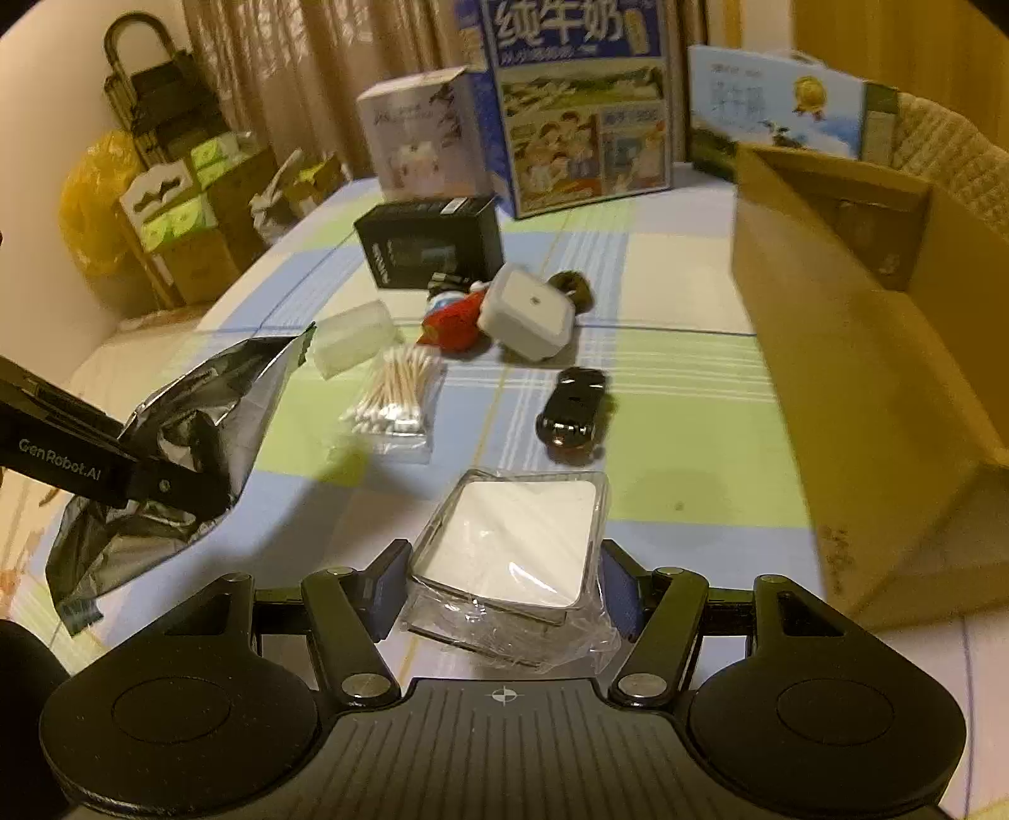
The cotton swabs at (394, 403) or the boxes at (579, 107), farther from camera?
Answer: Probably the boxes.
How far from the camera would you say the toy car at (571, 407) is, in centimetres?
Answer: Close to 27 cm.
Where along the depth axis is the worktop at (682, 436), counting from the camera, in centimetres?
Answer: Looks like 27 cm.
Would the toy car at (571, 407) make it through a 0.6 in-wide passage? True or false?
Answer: false
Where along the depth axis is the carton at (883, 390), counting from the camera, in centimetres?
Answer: The depth is 13 cm.
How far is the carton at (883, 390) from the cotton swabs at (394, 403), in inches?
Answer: They're about 11 in apart.
